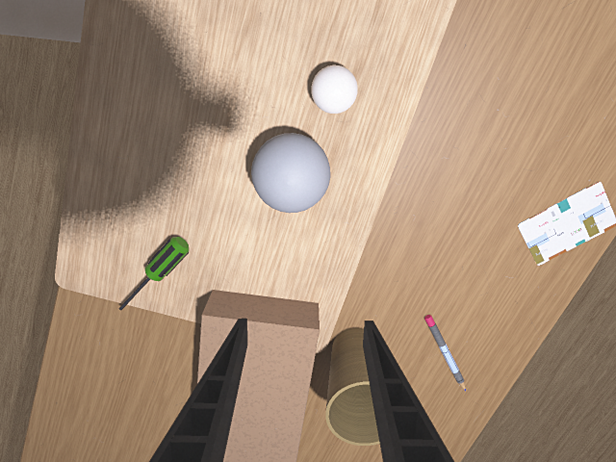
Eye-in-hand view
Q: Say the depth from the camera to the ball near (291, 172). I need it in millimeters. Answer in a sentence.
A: In this image, the depth of the ball near (291, 172) is roughly 354 mm.
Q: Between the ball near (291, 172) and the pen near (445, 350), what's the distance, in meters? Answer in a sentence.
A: The distance of the ball near (291, 172) from the pen near (445, 350) is about 0.28 m.
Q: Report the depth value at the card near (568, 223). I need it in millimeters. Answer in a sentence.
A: From where the picture was taken, the card near (568, 223) is about 443 mm away.
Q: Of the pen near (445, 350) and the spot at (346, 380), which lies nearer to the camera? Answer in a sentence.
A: Of the pen near (445, 350) and the spot at (346, 380), nearest the camera position is the spot at (346, 380).
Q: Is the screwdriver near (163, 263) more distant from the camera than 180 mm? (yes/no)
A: yes
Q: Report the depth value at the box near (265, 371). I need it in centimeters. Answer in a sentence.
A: The box near (265, 371) lies at roughly 44 cm from the camera.
